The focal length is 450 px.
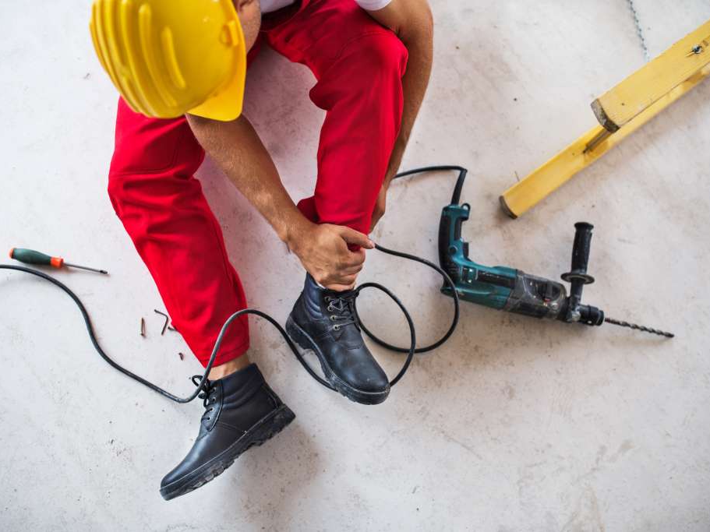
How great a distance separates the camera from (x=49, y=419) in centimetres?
111

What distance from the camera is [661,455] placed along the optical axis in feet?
3.81

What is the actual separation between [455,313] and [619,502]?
2.07 ft

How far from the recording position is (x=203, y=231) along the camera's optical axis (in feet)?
3.39

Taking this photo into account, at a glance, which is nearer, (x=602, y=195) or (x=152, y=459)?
(x=152, y=459)

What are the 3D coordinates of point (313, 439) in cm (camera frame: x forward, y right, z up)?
(113, -10, -43)

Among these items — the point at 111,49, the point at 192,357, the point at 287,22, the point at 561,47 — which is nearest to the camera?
the point at 111,49

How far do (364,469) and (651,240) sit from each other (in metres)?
1.02

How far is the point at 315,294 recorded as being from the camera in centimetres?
103

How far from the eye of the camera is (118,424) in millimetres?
1112

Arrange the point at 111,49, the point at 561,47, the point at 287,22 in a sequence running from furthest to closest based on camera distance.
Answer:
the point at 561,47 > the point at 287,22 > the point at 111,49

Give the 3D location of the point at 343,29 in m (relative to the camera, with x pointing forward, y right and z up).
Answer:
(0.91, -0.02, 0.48)

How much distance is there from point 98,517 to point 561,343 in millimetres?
1230

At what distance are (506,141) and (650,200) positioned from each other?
453 millimetres

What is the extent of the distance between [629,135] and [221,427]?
1.38m

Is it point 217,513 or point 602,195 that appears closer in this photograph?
point 217,513

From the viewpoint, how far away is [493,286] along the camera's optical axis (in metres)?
1.12

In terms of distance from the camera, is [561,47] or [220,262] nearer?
[220,262]

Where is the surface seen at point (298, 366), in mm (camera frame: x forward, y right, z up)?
(1169, -145, -260)

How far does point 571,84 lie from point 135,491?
1.63 m

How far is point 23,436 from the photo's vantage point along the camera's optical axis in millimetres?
1099

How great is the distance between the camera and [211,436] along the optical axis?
3.29 feet

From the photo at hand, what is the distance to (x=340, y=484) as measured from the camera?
3.63 feet
